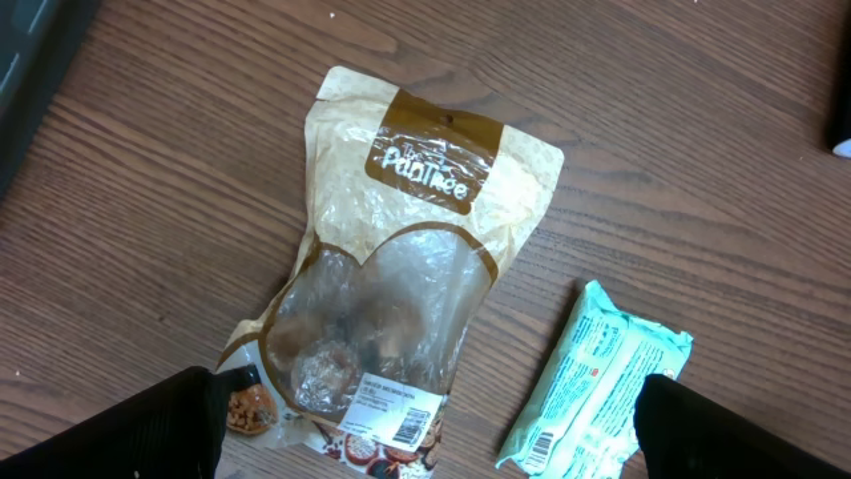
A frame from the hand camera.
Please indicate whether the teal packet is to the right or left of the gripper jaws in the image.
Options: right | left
right

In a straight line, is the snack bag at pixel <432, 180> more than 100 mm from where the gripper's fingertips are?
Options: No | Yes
Yes

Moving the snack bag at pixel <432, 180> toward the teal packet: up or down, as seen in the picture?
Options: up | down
down

